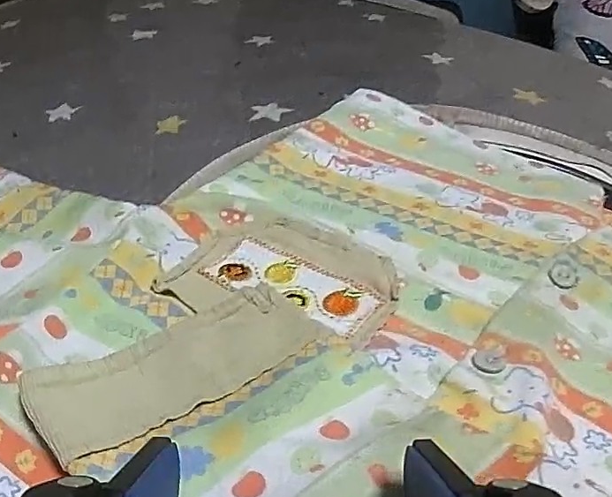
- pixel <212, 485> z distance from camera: 15.9 centimeters
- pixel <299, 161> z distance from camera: 33.6 centimeters
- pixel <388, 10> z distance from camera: 59.8 centimeters
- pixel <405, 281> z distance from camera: 26.1 centimeters
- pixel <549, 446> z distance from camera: 19.6 centimeters
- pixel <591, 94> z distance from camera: 46.0 centimeters
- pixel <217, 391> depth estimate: 19.5 centimeters
